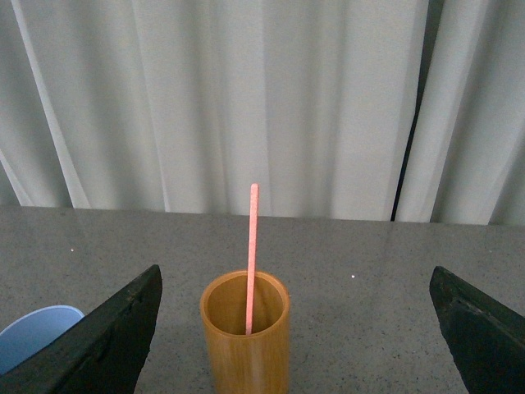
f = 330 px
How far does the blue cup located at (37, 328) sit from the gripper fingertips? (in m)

0.32m

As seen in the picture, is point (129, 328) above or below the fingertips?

below

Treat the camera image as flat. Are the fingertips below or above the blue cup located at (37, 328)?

above

